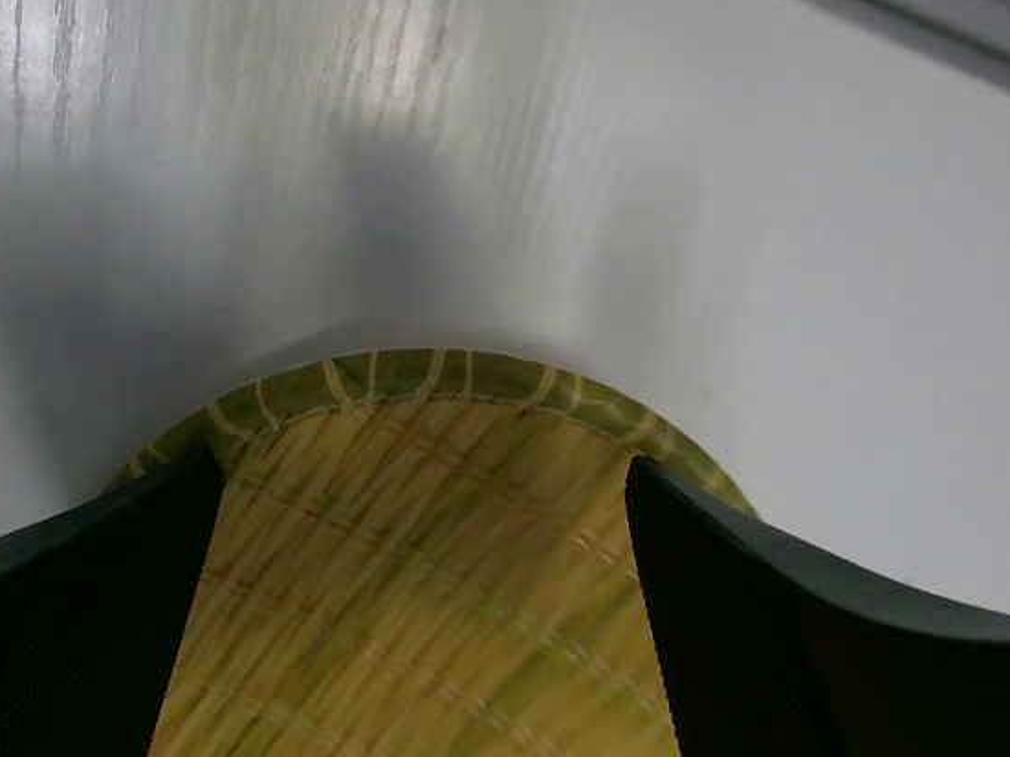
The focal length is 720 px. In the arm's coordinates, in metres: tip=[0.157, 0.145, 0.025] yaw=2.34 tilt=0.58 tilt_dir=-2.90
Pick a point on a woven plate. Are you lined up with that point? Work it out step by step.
Woven plate: at (418, 636)
Where the gripper would land: (416, 462)
Offset right in the picture ~ 0.001 m
Offset up in the picture ~ -0.048 m
Picture right, in the arm's axes = (cos(yaw), sin(yaw)) = (cos(2.34), sin(2.34)) = (-0.696, 0.718)
Picture up, in the arm's axes = (-sin(yaw), cos(yaw)) = (-0.718, -0.696)
Move = offset right * picture right + offset up * picture up = 0.001 * (-0.696, 0.718) + (-0.048) * (-0.718, -0.696) = (0.034, 0.034) m
New position = tip + move = (0.157, 0.145) + (0.034, 0.034) = (0.191, 0.179) m
Distance to move = sqrt(0.034**2 + 0.034**2) = 0.048 m
Lined up (within 0.02 m)? 0.048 >= 0.02, so no
